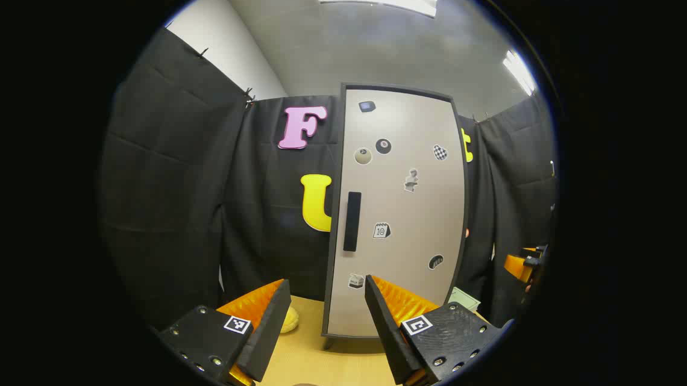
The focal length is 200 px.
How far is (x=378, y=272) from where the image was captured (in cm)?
43.4

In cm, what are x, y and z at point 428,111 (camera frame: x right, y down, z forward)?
(25.0, -26.1, 47.0)

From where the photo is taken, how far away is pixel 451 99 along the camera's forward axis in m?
0.47

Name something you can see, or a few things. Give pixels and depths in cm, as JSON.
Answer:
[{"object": "dark vertical handle", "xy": [352, 221], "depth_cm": 43.2}, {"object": "closed cabinet door", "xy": [401, 209], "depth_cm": 45.8}]

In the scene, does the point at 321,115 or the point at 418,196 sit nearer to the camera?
the point at 418,196

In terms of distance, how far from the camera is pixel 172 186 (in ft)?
2.26

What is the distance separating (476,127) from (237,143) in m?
1.70

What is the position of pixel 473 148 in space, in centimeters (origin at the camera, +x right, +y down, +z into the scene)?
(92.3, -33.9, 108.6)

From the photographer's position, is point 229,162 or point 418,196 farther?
point 229,162

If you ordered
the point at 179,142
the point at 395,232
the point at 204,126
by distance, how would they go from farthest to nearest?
the point at 204,126, the point at 179,142, the point at 395,232

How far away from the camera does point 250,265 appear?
0.96m

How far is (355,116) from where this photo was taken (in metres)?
0.50

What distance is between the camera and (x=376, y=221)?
1.488 feet

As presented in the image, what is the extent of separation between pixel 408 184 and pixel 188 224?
1079mm

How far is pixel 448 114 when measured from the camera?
45.6 centimetres

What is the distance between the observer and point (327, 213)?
920 millimetres

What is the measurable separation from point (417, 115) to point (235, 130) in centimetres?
113.4

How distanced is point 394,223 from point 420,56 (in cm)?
231.0
